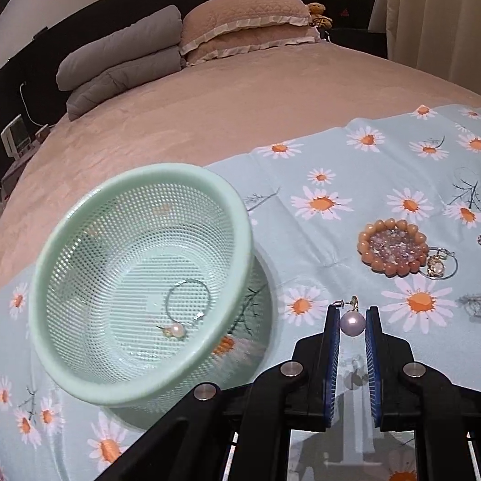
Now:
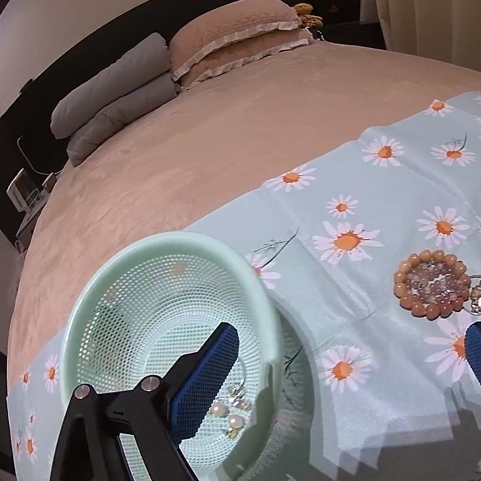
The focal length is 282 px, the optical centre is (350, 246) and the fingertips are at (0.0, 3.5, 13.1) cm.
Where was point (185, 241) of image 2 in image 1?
[181, 172]
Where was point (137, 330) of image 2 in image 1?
[113, 257]
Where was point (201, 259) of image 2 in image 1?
[191, 191]
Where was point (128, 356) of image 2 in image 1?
[99, 282]
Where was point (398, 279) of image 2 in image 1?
[362, 238]
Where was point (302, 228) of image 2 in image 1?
[283, 189]
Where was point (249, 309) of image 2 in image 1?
[228, 240]
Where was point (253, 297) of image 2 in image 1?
[236, 228]
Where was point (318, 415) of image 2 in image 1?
[272, 344]
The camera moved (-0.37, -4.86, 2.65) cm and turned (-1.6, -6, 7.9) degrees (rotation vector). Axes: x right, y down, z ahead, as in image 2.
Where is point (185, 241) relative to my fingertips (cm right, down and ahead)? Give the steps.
In image 1: (181, 172)
Lens distortion: too large to triangulate
Estimated depth ≈ 19.7 cm
Right of the camera ≈ -13.2 cm
Down from the camera ≈ -0.4 cm
From the fingertips = (right, down, depth) - fingertips = (-13.2, -0.4, 19.7) - (0.0, 3.5, 13.1) = (-13.2, -3.9, 6.6) cm
Is that point where the fingertips would close? no
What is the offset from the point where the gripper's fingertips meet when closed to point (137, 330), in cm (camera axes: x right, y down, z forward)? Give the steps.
In image 1: (113, 257)
Lens distortion: too large to triangulate
Estimated depth ≈ 21.2 cm
Right of the camera ≈ -21.3 cm
Down from the camera ≈ 8.4 cm
From the fingertips = (right, down, depth) - fingertips = (-21.3, 8.4, 21.2) - (0.0, 3.5, 13.1) = (-21.3, 4.9, 8.1) cm
Is that point where the fingertips would close? no
